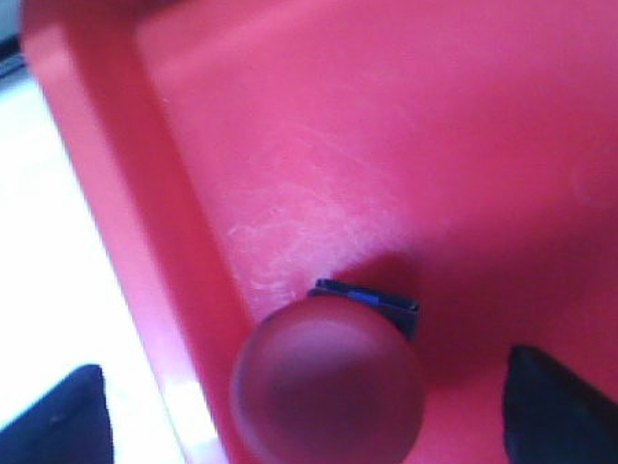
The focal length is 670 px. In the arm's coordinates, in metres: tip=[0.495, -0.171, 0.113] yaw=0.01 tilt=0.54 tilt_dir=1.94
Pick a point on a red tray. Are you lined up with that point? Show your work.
Red tray: pixel (474, 114)
Going straight down, the gripper lands at: (312, 408)
Error right in the image ~ 0.033 m
Error up in the image ~ 0.069 m
Image right, in the arm's axes = (cos(yaw), sin(yaw)) = (cos(0.01), sin(0.01)) = (1.000, 0.010)
Image up, in the arm's axes = (-sin(yaw), cos(yaw)) = (-0.010, 1.000)
Move = error right * image right + error up * image up = 0.033 * (1.000, 0.010) + 0.069 * (-0.010, 1.000) = (0.032, 0.069) m
New position = tip + move = (0.495, -0.171) + (0.032, 0.069) = (0.527, -0.102) m
Length of the move = sqrt(0.032**2 + 0.069**2) = 0.076 m
Lined up (within 0.02 m)? 0.076 >= 0.02, so no
